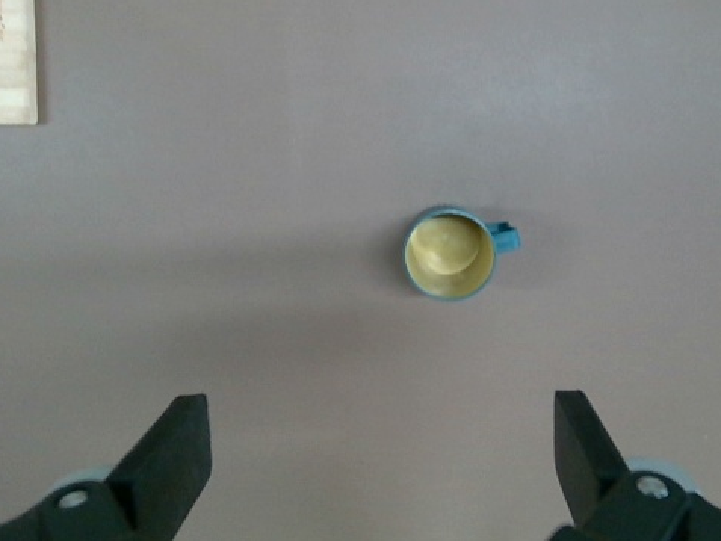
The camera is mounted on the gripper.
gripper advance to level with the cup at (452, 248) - 44 centimeters
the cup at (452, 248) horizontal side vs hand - Right
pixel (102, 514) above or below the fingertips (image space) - Below
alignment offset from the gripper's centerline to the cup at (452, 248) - 5 centimeters right; 5 centimeters down
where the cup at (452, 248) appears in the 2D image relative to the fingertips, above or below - Above
